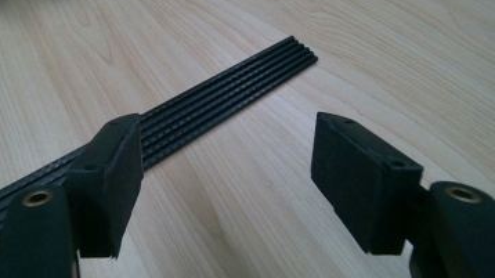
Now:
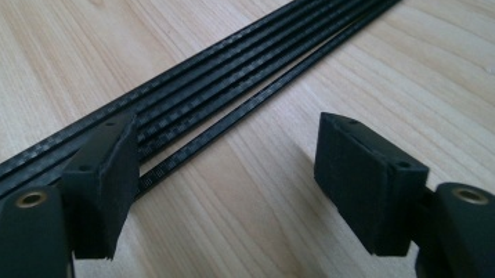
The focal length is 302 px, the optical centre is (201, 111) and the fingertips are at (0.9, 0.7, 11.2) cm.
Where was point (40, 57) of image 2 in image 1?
[70, 98]
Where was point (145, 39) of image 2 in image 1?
[139, 87]
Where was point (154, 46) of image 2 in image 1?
[145, 92]
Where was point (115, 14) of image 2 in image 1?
[120, 69]
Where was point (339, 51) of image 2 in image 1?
[266, 97]
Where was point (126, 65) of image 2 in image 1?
[126, 105]
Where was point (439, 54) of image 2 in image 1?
[332, 101]
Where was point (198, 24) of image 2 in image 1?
[175, 77]
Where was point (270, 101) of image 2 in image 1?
[216, 130]
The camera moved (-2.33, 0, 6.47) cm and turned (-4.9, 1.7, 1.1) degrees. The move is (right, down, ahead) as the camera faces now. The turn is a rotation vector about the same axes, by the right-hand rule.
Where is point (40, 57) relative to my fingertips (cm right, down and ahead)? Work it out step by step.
Match in image 1: (70, 98)
Lens distortion: small, but the point shifts too little to triangulate reliably
Depth by eye ≈ 13.5 cm
Right of the camera = (x − centre x) × depth ÷ focal length = (40 − 201) × 13.5 ÷ 302 = -7.2 cm
Down from the camera = (y − centre y) × depth ÷ focal length = (57 − 111) × 13.5 ÷ 302 = -2.4 cm
From the fingertips = (right, down, depth) − fingertips = (-7.2, -2.4, 13.5) − (0.9, 0.7, 11.2) = (-8.1, -3.1, 2.3) cm
If I closed now, would that point be between the fingertips? no
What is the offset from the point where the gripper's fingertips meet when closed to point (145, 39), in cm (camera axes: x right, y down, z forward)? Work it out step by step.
Match in image 1: (139, 87)
Lens distortion: small
Corrected for the turn = (139, 87) rotated by (4.9, -1.7, -1.1) degrees = (128, 62)
Parallax in y = 62 − 39 = 23 px
Pixels from centre = 62 − 111 = -49 px
Depth = (focal length × move down − pixels from centre × move ahead) ÷ parallax = (302 × 0 − (-49) × 6.47) ÷ 23 = (0 − (-317.03)) ÷ 23 = 317.03 ÷ 23 = 13.8 cm
Right of the camera = (x − centre x) × depth ÷ focal length = (145 − 201) × 13.8 ÷ 302 = -2.6 cm
Down from the camera = (y − centre y) × depth ÷ focal length = (39 − 111) × 13.8 ÷ 302 = -3.3 cm
From the fingertips = (right, down, depth) − fingertips = (-2.6, -3.3, 13.8) − (0.9, 0.7, 11.2) = (-3.5, -4.0, 2.6) cm
If I closed now, would that point be between the fingertips? no
